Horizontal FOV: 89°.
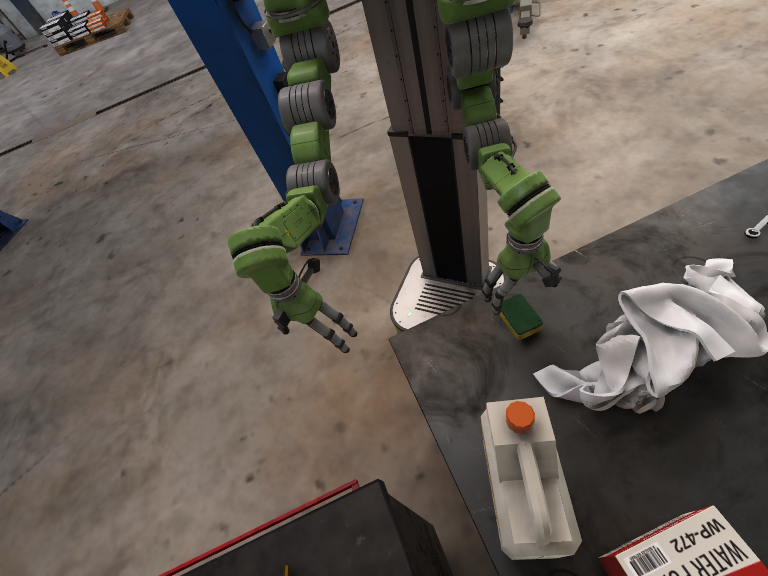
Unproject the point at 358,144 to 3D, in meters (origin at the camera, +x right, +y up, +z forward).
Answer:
(-0.196, 1.103, 2.989)

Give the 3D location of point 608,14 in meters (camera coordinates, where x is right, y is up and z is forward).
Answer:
(1.873, 2.281, 3.244)

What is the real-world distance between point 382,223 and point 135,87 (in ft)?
14.592

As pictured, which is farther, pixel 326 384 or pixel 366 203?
pixel 366 203

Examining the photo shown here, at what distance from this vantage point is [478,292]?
168.0 cm

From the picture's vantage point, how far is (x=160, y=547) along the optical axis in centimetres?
161.7

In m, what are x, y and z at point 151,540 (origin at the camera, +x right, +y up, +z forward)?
(-0.982, -1.066, 1.642)

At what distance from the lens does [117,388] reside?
7.073ft

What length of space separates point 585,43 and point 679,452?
3.423 meters

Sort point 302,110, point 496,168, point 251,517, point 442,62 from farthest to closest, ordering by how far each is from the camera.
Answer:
point 251,517, point 442,62, point 302,110, point 496,168

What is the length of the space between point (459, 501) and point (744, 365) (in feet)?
3.449

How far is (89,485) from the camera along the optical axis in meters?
1.855

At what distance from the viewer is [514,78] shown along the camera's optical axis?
9.900 ft

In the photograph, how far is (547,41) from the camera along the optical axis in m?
3.220

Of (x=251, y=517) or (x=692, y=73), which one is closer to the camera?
(x=251, y=517)

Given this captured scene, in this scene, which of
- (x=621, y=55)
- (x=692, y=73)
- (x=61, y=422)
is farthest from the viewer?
(x=621, y=55)

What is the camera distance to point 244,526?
158.9 cm

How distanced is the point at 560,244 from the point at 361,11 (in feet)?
13.512

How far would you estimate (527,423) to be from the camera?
0.512m

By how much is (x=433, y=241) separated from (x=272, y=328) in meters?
1.086

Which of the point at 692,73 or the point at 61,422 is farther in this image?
the point at 692,73

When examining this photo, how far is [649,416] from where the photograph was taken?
0.740 m

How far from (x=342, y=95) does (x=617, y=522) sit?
3.629 m
